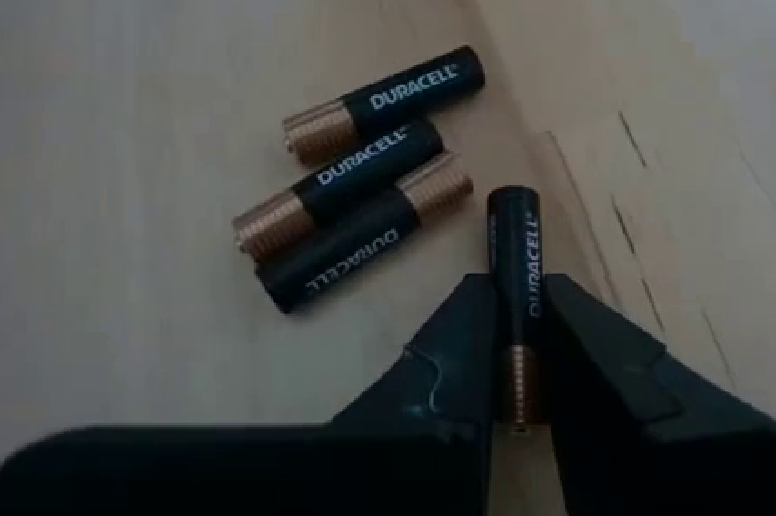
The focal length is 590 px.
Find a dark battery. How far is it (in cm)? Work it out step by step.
Position in the image: (435, 188)
Edge pixels: (269, 292), (464, 172)
Size in pixels = √((464 − 269)² + (292 − 172)²) = 229 px
Actual size ≈ 4.0 cm
Depth = focal length × actual size ÷ size in pixels = 590 × 4.0 ÷ 229 = 10.3 cm
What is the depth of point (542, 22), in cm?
13.2
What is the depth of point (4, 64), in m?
0.123
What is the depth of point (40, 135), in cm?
11.7
